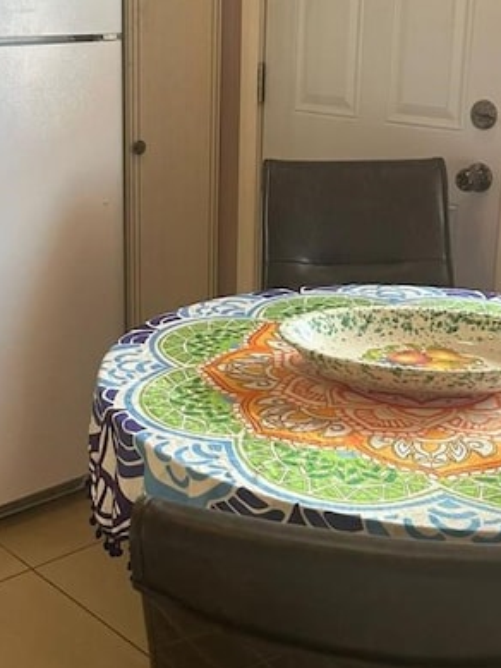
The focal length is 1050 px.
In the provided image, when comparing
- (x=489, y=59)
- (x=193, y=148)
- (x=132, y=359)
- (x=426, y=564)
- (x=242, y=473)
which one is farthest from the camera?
(x=193, y=148)

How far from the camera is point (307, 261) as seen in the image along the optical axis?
7.69 feet

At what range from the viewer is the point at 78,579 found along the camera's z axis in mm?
2515

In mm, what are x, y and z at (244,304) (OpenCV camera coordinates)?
(-13, -56, 1985)

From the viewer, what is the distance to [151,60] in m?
2.81

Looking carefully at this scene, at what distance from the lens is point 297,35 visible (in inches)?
112

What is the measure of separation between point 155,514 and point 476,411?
0.73m

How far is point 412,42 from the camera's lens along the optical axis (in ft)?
8.60

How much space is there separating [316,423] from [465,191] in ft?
4.16

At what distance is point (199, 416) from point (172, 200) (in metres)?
1.56

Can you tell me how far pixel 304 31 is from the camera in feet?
9.32

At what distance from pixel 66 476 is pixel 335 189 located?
3.52ft

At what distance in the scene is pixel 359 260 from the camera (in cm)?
235

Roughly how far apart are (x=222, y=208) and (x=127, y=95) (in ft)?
1.69

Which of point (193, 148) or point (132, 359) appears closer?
point (132, 359)

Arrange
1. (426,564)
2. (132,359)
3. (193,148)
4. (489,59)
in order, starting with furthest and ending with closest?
(193,148), (489,59), (132,359), (426,564)

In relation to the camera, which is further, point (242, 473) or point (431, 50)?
point (431, 50)

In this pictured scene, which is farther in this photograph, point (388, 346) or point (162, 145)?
point (162, 145)

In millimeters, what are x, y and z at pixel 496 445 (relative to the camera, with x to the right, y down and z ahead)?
(325, 146, 1443)

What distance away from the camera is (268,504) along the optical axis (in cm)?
128

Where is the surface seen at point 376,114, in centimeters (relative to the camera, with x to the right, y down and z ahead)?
(33, -57, 274)

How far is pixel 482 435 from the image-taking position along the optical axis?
1.47 m

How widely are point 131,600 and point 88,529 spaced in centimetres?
35
